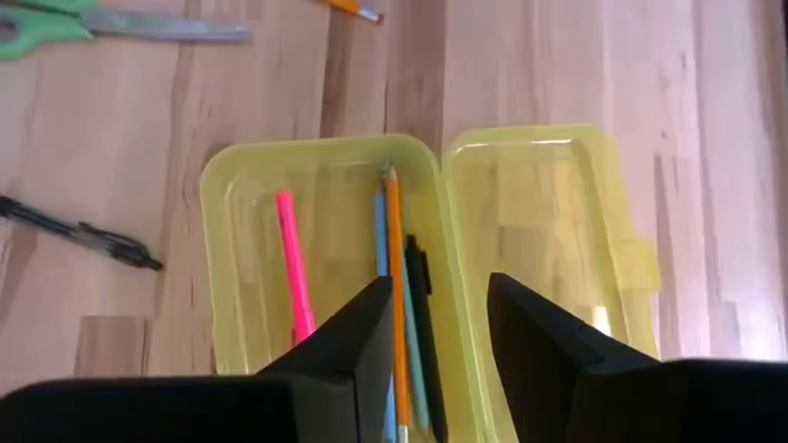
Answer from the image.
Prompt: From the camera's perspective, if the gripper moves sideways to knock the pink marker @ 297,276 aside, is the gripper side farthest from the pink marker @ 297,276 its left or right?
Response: right

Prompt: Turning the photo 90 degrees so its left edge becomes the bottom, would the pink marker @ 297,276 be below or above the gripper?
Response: below

